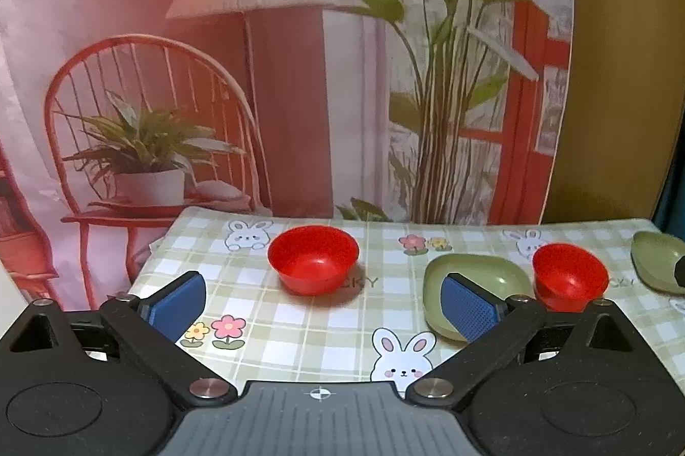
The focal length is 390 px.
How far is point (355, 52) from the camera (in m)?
0.487
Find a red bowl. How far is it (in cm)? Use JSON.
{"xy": [312, 258], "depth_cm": 51.7}
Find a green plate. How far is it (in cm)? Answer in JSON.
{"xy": [504, 279], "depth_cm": 45.8}
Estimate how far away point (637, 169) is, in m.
0.511
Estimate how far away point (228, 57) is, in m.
0.495
